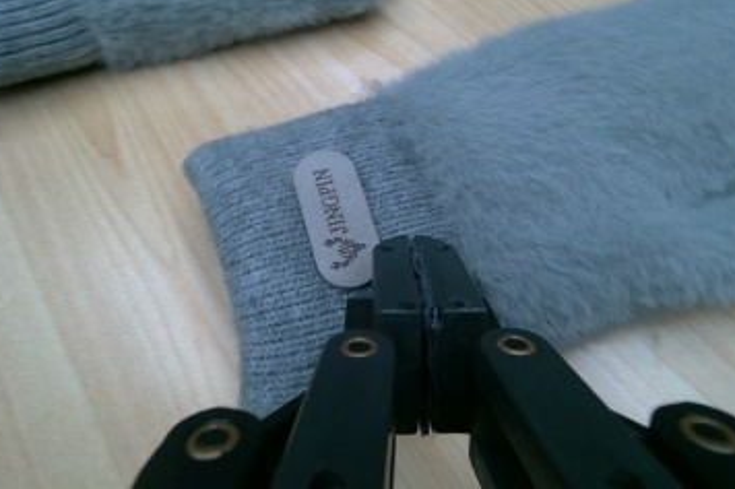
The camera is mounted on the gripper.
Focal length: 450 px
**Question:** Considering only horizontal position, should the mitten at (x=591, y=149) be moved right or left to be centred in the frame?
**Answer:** left

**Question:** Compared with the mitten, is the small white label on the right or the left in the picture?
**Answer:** left

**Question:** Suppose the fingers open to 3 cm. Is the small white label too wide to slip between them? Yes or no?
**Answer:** no

